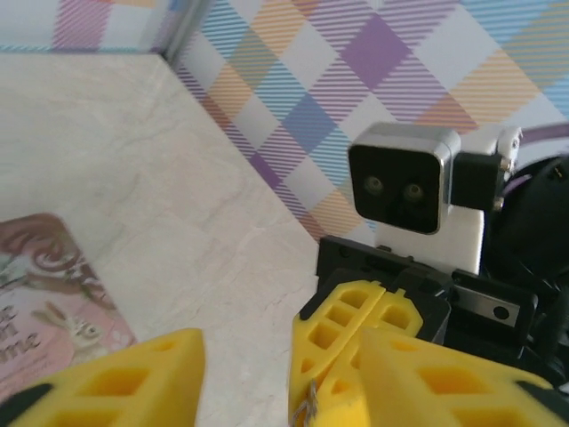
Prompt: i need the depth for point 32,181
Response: Around 41.9 centimetres.

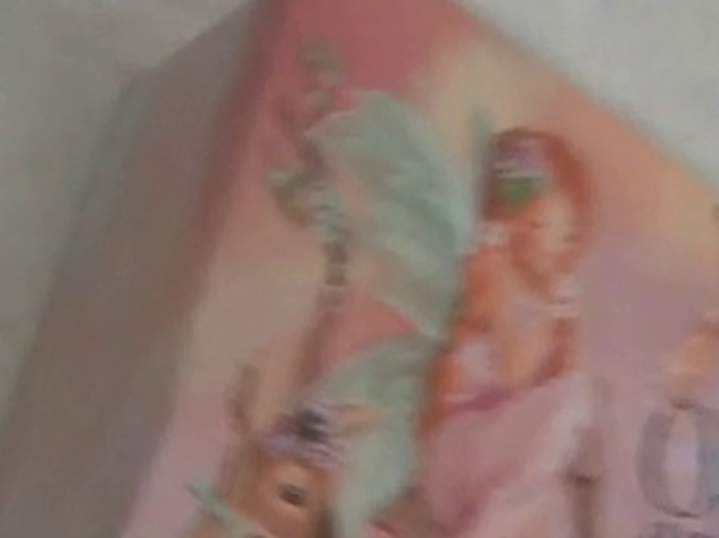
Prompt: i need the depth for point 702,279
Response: Around 26.1 centimetres.

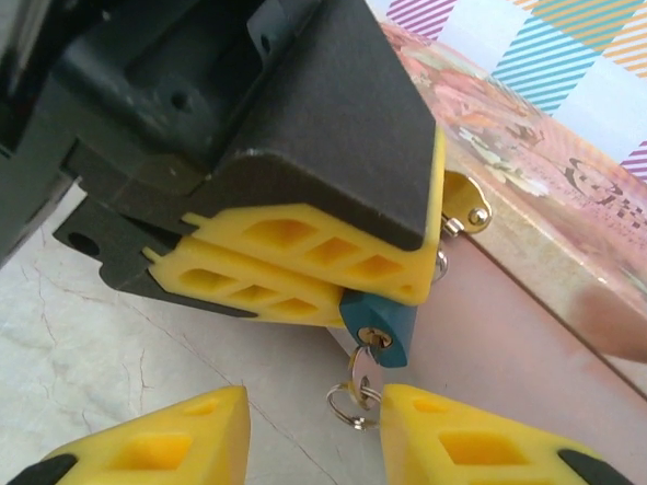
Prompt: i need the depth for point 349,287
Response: Around 9.0 centimetres.

